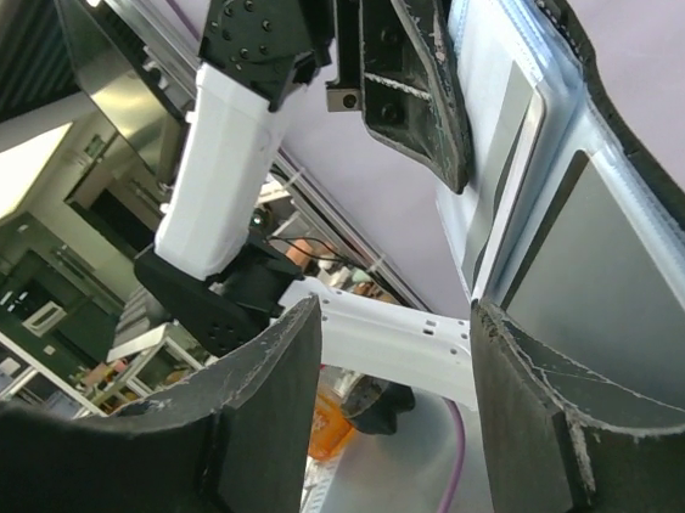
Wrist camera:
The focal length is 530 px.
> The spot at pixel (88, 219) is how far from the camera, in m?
4.754 metres
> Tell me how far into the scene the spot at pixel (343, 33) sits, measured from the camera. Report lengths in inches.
8.7 inches
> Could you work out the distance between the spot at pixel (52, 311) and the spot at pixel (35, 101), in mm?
1688 millimetres
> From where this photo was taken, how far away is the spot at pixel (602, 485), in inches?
2.1 inches
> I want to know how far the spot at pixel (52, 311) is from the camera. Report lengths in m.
4.606 metres
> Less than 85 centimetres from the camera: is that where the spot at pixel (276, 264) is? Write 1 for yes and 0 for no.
1
